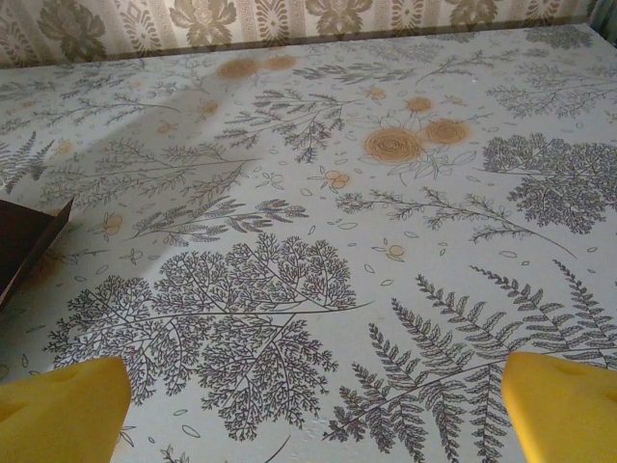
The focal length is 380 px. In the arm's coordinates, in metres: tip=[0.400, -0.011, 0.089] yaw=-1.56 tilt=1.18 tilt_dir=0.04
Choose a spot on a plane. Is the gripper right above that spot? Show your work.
Plane: at (24, 246)
Spot straight below the gripper: (329, 447)
Error right in the picture ≈ -0.167 m
Error up in the picture ≈ 0.101 m
Picture right, in the arm's axes = (cos(yaw), sin(yaw)) = (cos(-1.56), sin(-1.56)) = (0.011, -1.000)
Picture up, in the arm's axes = (-sin(yaw), cos(yaw)) = (1.000, 0.011)
Move = error right · picture right + error up · picture up = -0.167 · (0.011, -1.000) + 0.101 · (1.000, 0.011) = (0.099, 0.168) m
Target = tip + move = (0.400, -0.011) + (0.099, 0.168) = (0.499, 0.157) m
Length of the move = √(0.099² + 0.168²) = 0.195 m
Lined up (within 0.02 m)? 0.195 ≥ 0.02, so no
